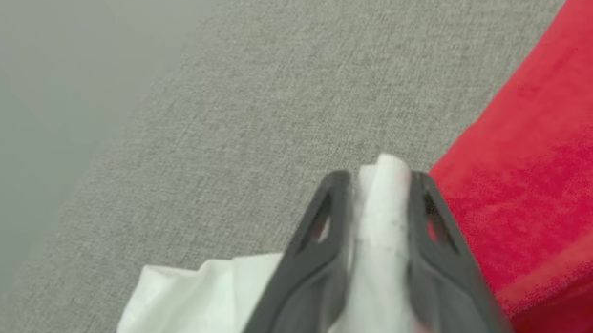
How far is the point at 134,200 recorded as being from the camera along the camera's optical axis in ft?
0.715

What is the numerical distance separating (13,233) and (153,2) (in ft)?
1.071

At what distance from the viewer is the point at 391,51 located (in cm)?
18.3

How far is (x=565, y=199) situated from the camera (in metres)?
0.110

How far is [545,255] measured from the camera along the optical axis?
10.5cm

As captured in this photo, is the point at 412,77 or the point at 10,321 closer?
the point at 412,77

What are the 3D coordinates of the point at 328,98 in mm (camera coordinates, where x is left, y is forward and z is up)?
(-13, 186, 27)

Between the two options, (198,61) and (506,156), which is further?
(198,61)

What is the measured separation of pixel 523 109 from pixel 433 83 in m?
0.041

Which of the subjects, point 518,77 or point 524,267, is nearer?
point 524,267

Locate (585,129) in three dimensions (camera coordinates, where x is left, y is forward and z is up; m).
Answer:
(-0.078, 0.116, 0.010)

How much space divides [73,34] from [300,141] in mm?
484

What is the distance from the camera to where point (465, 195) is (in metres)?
0.122

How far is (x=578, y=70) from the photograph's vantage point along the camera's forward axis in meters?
0.125

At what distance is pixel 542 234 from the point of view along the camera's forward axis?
109 mm

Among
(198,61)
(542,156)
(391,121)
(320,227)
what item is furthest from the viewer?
(198,61)

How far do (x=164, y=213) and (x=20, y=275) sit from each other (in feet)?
0.308

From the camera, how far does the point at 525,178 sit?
4.61 inches

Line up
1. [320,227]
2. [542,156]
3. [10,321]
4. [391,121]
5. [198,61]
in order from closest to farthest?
[320,227]
[542,156]
[391,121]
[10,321]
[198,61]

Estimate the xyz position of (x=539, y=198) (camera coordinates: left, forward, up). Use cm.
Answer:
(-6.3, 11.4, -0.8)

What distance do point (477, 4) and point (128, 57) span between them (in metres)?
0.535

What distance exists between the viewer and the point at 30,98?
0.539 meters

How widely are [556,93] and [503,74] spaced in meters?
0.026
